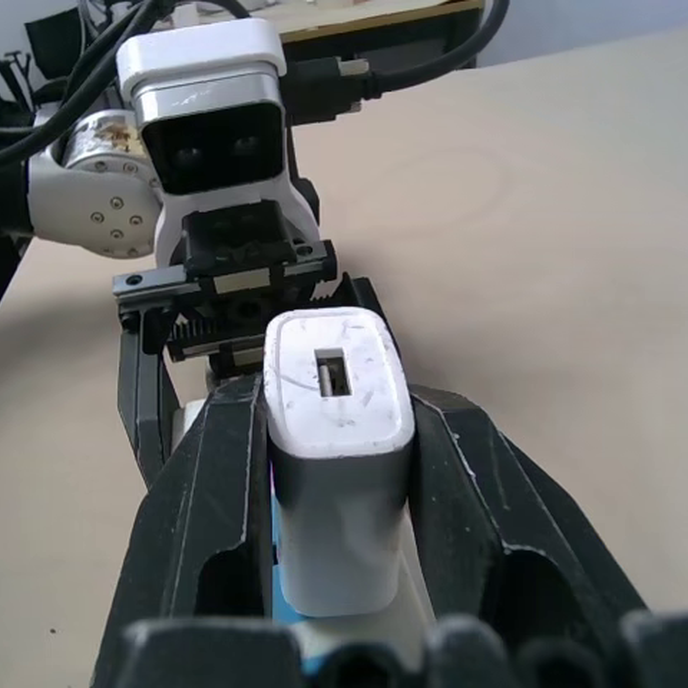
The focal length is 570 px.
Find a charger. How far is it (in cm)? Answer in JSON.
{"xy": [338, 429], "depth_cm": 8.4}
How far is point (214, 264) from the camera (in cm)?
17.5
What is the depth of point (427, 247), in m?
0.323
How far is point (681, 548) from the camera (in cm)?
15.8
